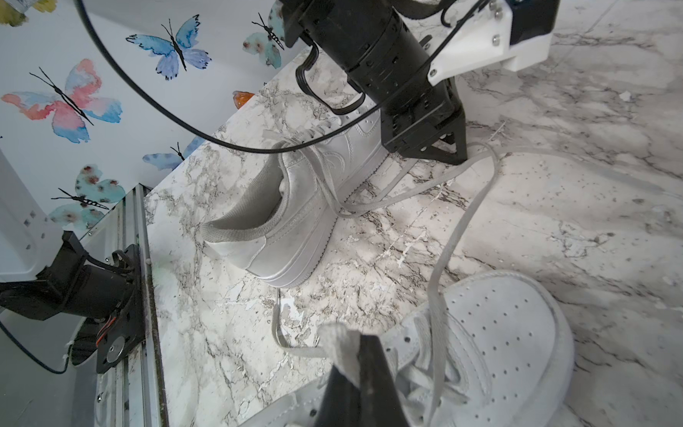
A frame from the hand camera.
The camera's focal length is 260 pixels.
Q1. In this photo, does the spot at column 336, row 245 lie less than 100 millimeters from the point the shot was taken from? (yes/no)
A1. No

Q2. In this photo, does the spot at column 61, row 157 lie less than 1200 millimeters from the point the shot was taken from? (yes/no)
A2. Yes

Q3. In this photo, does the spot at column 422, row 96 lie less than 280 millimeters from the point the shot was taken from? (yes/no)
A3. Yes

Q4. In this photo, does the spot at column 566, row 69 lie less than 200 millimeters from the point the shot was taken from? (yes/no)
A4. No

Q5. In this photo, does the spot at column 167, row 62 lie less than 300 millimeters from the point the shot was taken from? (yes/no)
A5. No

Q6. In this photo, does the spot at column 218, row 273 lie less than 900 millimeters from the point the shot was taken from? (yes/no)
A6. Yes

